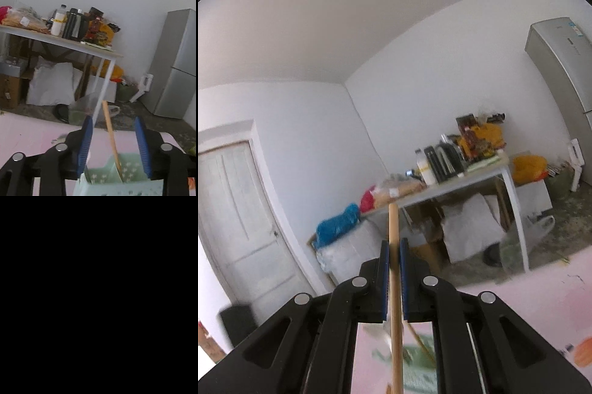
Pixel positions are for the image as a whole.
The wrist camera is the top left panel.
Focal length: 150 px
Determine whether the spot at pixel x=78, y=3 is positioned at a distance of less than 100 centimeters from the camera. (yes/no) No
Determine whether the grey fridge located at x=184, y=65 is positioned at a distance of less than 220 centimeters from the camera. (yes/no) Yes
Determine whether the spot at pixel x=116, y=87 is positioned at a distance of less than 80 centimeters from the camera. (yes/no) No
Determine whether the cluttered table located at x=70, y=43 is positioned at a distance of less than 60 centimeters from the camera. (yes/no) No
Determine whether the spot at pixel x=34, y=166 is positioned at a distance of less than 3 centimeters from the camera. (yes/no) No
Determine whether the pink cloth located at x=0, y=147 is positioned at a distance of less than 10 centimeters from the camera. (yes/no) No
